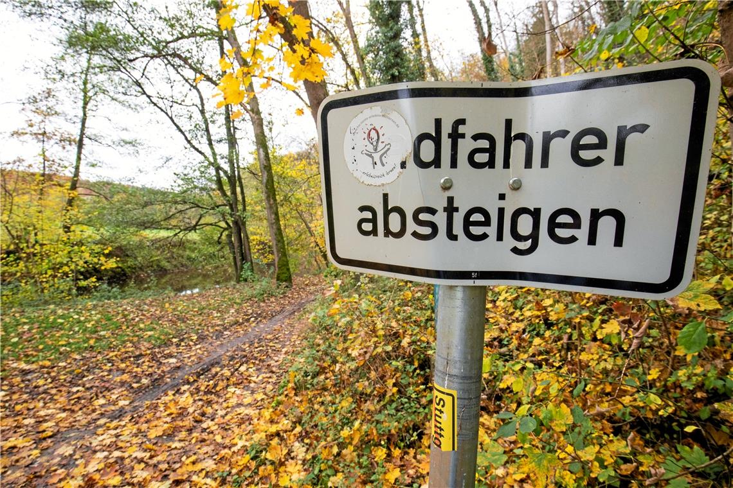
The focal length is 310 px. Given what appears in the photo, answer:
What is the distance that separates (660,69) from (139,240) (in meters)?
16.6

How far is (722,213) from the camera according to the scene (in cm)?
266

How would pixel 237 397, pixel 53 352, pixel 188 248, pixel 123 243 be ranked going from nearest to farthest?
1. pixel 237 397
2. pixel 53 352
3. pixel 123 243
4. pixel 188 248

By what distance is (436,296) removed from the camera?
107cm

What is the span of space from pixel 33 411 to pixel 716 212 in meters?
8.39

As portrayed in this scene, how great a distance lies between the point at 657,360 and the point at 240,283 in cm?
1291

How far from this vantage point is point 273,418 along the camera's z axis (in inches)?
144

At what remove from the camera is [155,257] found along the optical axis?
1547 centimetres

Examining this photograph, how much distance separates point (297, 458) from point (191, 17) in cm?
1338

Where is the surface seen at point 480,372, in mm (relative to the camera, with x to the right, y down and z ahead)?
(282, 317, 770)

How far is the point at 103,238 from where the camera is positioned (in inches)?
476

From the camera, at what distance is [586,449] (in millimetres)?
1406

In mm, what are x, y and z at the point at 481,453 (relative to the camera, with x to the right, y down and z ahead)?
(473, 865, 1285)

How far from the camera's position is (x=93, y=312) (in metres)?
8.01

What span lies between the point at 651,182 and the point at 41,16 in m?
14.9

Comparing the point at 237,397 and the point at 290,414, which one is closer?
the point at 290,414

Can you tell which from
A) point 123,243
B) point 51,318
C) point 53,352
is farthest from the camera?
point 123,243

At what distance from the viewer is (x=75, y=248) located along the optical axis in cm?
1077

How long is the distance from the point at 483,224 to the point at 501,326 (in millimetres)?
2758

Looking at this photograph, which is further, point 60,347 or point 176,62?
point 176,62

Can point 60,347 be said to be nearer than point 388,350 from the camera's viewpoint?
No

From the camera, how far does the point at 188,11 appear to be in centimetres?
1040

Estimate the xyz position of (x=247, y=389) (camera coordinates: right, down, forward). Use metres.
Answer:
(-1.81, 2.21, 4.73)
